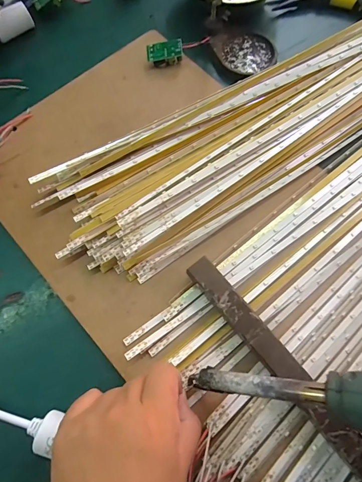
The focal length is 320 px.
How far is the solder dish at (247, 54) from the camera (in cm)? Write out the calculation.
Edges: (213, 52), (276, 50)
Real size ≈ 7.0 cm
Size in the image = √((276 - 213)² + (52 - 50)²) = 63 px
Depth = focal length · real size / size in the image = 320 · 7.0 / 63 = 35.6 cm
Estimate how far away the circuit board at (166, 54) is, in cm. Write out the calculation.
Edges: (146, 57), (182, 50)
Real size ≈ 4.0 cm
Size in the image = √((182 - 146)² + (57 - 50)²) = 37 px
Depth = focal length · real size / size in the image = 320 · 4.0 / 37 = 34.6 cm
